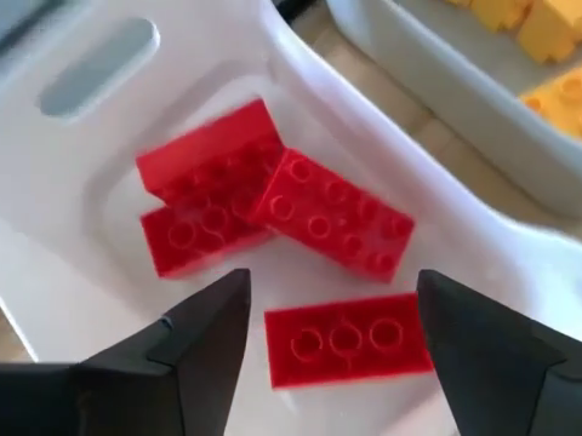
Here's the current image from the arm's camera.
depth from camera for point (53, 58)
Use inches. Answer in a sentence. The distance from the camera to point (53, 58) is 5.8 in.
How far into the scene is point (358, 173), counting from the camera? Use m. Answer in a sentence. The camera is separated from point (358, 173) by 0.190 m.
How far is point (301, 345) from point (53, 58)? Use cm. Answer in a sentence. A string stretched from point (301, 345) to point (53, 58) would measure 14.4 cm.
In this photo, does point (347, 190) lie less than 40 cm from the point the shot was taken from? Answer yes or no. Yes.
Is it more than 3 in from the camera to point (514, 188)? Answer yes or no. Yes.
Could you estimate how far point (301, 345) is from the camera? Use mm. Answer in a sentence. The camera is separated from point (301, 345) by 157 mm.
